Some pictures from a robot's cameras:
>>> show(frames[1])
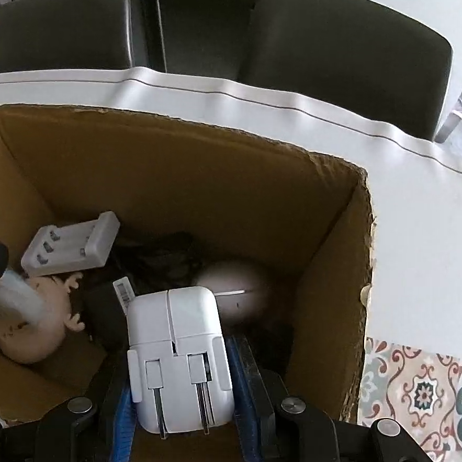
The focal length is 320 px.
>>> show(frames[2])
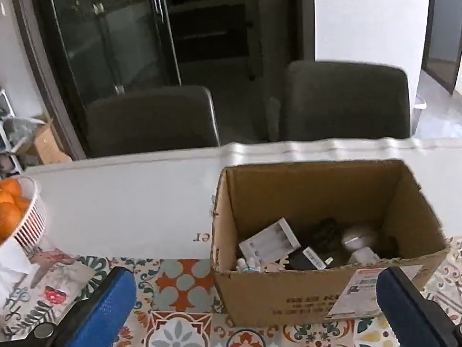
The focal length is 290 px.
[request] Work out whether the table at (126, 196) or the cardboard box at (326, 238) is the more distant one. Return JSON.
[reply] {"answer": "table"}
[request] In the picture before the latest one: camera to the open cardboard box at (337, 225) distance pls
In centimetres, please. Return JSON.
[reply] {"answer_cm": 16}
